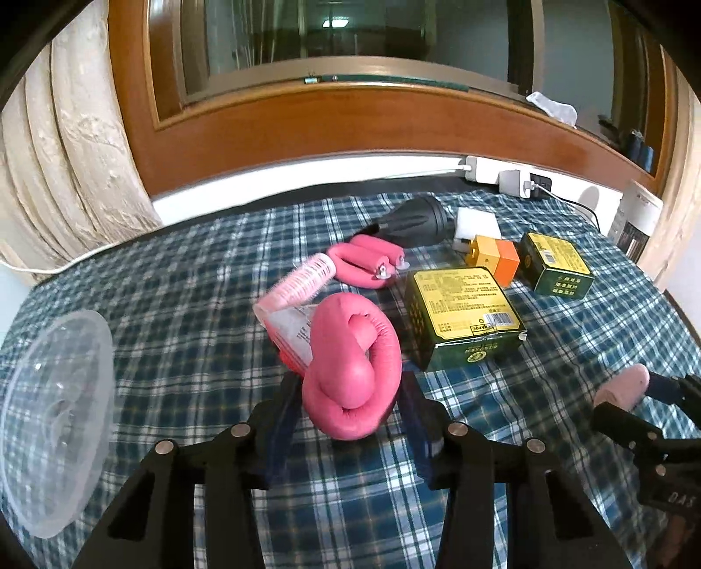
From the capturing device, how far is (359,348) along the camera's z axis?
0.10m

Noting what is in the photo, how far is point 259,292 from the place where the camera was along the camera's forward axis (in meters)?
0.22

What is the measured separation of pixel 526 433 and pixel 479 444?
97mm

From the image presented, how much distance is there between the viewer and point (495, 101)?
0.30 meters

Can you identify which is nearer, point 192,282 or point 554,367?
point 554,367

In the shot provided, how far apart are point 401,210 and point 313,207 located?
157mm

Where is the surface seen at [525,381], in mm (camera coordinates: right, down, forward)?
(118, 50, 152)

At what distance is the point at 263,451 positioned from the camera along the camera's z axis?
0.219 ft

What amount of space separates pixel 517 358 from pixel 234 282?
24.6cm

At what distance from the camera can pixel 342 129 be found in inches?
12.81

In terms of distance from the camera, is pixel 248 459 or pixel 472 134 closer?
pixel 248 459

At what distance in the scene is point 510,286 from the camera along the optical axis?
22.1 cm

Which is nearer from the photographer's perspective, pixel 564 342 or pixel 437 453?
pixel 437 453

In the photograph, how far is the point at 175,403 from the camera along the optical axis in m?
0.15

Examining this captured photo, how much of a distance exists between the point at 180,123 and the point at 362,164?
0.28 metres

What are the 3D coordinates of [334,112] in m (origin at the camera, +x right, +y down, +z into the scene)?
(-0.026, -0.272, 0.304)

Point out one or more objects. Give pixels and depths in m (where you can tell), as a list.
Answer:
- clear plastic lid (53, 429)
- knotted pink foam curler (353, 372): 0.087 m
- red-and-white packet (289, 333)
- pink hair roller (302, 280): 0.195 m

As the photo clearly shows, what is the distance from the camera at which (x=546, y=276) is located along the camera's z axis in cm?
19.8
